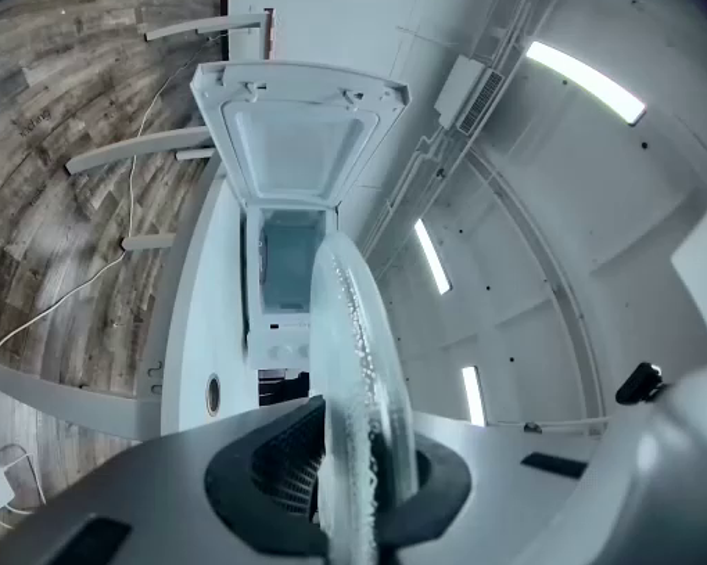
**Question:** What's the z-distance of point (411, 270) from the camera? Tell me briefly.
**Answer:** 4804 millimeters or so.

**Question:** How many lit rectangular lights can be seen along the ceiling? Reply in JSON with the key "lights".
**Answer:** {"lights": 3}

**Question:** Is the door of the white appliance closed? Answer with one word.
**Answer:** No

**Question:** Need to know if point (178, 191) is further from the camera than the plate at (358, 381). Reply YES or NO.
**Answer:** YES.

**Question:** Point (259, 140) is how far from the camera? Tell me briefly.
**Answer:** About 259 millimeters from the camera.

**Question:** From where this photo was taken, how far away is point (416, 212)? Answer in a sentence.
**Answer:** I'd estimate 3993 millimeters.

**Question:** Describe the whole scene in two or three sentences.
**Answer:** A wide-angle view from a gripper shows a clear, round glass plate held on edge between dark ridged fingers. Beyond it, a white appliance stands open on a white surface. The room has wood-look flooring on one side and a pale ceiling with bright lights on the other.

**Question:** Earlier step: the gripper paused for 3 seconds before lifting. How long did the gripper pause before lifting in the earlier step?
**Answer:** The gripper paused for 3 seconds before lifting.

